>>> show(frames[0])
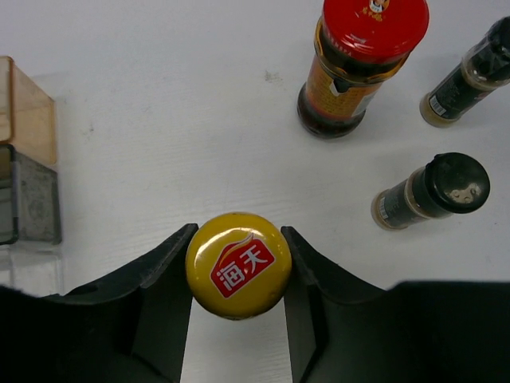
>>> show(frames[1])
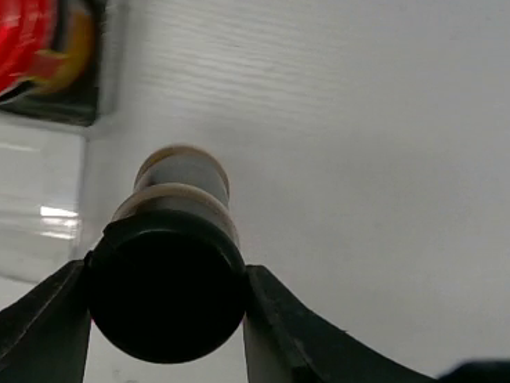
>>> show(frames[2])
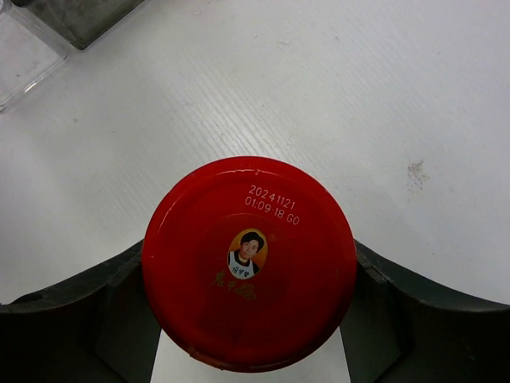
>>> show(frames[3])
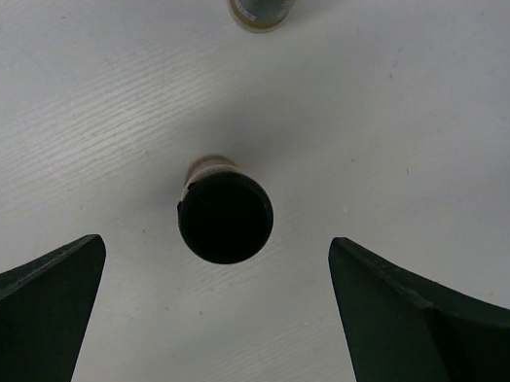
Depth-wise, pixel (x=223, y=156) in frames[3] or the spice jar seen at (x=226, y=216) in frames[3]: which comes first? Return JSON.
{"answer": "spice jar seen at (x=226, y=216) in frames[3]"}
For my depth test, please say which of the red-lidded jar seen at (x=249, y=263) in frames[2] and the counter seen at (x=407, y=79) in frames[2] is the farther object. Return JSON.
{"answer": "counter"}
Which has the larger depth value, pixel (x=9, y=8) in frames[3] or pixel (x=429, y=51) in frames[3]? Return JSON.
{"answer": "pixel (x=429, y=51) in frames[3]"}
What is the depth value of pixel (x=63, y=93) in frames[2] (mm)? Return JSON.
{"answer_mm": 251}
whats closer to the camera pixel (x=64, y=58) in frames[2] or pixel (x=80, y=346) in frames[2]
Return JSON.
{"answer": "pixel (x=80, y=346) in frames[2]"}
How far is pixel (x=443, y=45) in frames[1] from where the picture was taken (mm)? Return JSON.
{"answer_mm": 315}
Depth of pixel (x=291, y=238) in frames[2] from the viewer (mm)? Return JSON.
{"answer_mm": 96}
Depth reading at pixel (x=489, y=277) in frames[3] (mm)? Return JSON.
{"answer_mm": 312}
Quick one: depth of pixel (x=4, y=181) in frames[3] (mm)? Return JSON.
{"answer_mm": 233}
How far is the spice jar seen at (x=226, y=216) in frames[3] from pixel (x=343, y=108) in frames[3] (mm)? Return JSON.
{"answer_mm": 146}
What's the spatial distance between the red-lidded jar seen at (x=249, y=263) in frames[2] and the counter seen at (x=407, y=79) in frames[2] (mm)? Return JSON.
{"answer_mm": 209}
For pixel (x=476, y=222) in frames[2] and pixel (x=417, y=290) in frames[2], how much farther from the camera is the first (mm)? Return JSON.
{"answer_mm": 152}
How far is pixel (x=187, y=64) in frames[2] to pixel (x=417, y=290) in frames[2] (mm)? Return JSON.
{"answer_mm": 224}
